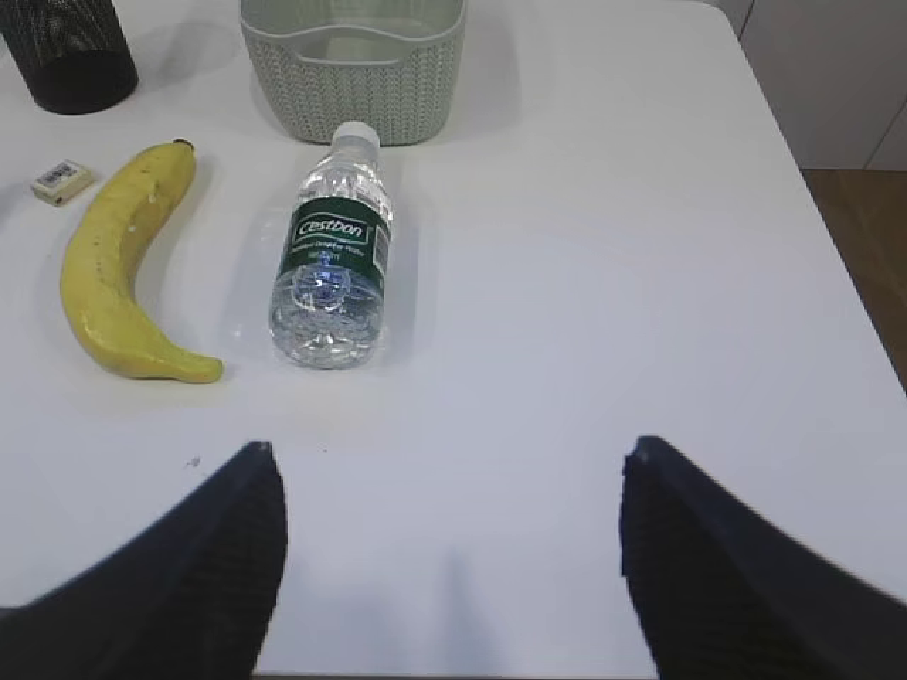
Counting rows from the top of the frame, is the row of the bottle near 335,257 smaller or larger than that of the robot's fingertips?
smaller
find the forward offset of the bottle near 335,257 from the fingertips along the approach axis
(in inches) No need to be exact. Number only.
10
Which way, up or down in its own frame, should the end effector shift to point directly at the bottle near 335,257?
down
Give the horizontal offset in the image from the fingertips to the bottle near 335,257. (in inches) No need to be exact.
2 left
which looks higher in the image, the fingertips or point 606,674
the fingertips
